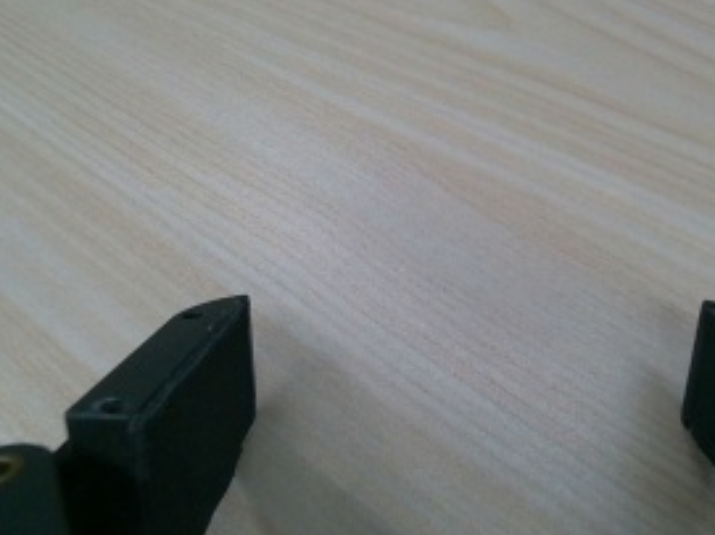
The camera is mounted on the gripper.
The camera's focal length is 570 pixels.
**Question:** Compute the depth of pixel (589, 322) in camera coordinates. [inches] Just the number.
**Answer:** 4.3

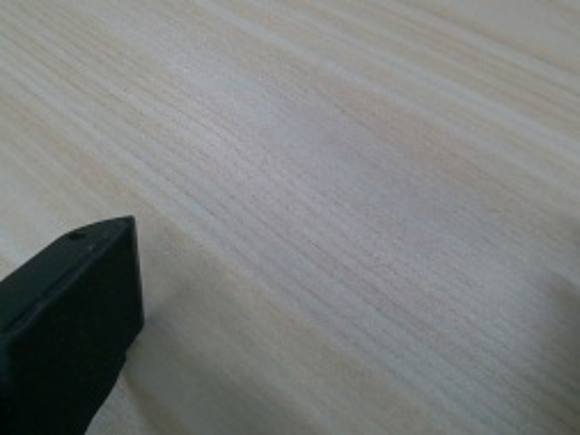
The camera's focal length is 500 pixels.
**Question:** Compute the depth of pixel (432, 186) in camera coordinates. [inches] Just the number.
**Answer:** 4.4

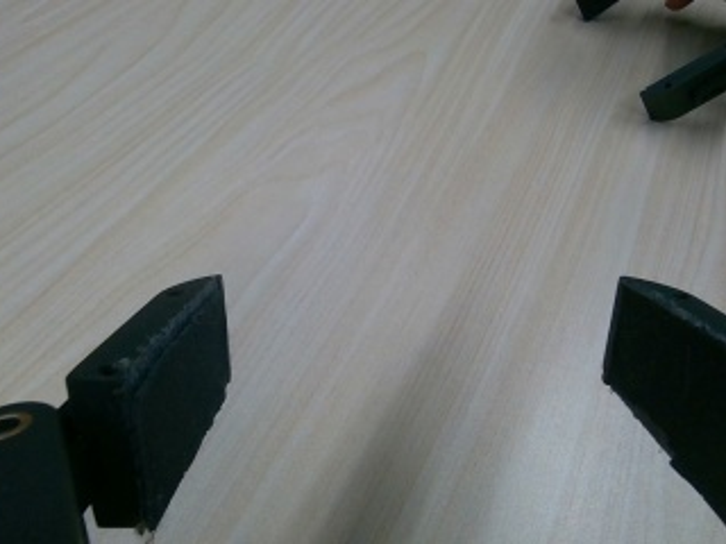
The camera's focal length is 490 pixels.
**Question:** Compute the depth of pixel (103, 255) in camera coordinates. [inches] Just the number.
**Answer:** 7.2

